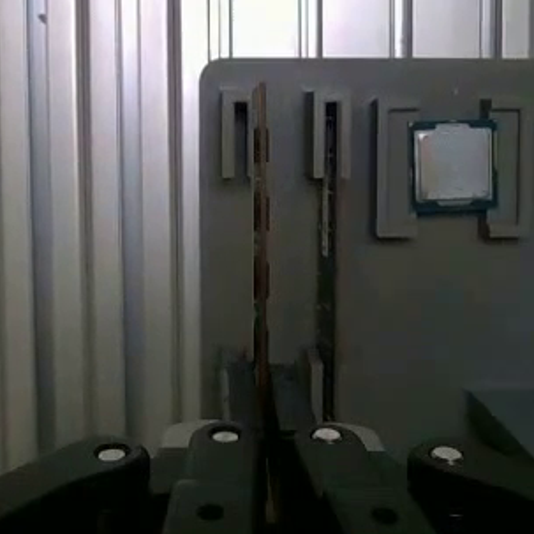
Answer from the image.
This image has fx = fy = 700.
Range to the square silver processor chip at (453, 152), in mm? 284 mm
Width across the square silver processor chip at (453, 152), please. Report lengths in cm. 3.3 cm
